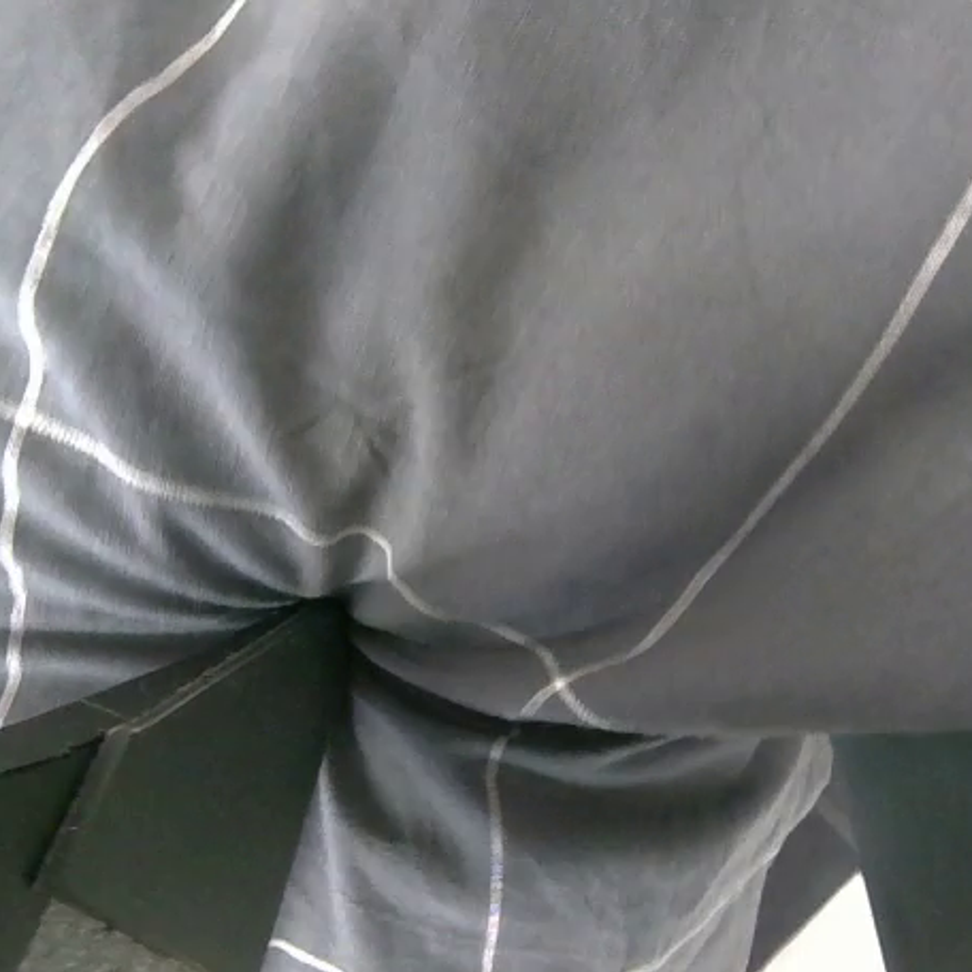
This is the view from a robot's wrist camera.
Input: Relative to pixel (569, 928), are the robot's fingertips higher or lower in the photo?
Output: higher
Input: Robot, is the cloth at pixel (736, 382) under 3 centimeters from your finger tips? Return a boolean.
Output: false
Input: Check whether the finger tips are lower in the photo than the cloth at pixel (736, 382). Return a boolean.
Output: true
